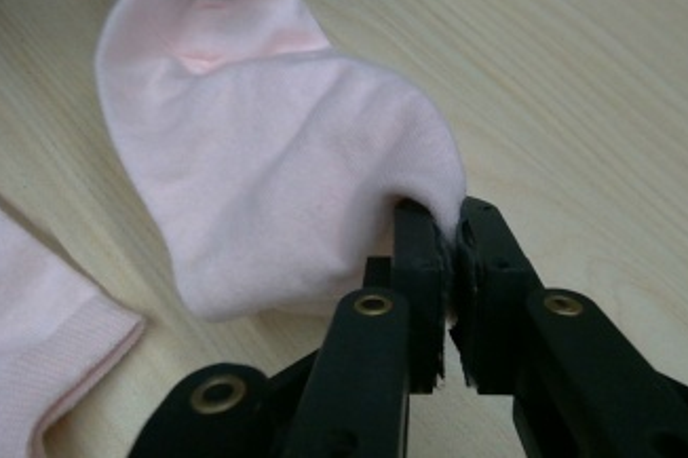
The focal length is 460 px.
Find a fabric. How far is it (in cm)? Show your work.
Location: (277, 136)
Endpoints: (132, 178), (381, 69)
Apparent span = √((381 - 132)² + (178 - 69)²) = 272 px
Physical span ≈ 6.7 cm
Depth = focal length × physical span / apparent span = 460 × 6.7 / 272 = 11.3 cm
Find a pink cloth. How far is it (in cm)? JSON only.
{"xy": [43, 334], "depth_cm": 13.0}
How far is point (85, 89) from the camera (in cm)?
16.6
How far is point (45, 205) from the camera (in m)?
0.15
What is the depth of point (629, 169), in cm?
19.8
